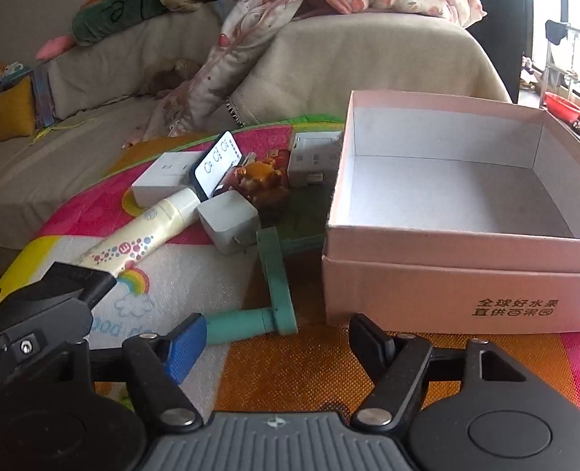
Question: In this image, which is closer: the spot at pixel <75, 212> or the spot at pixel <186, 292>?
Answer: The nearer one is the spot at pixel <186, 292>.

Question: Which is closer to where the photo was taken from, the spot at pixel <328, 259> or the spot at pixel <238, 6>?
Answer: That's the spot at pixel <328, 259>.

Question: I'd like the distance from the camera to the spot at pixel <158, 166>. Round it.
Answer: Looks like 29 cm.

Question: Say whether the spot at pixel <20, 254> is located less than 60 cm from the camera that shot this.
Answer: Yes.

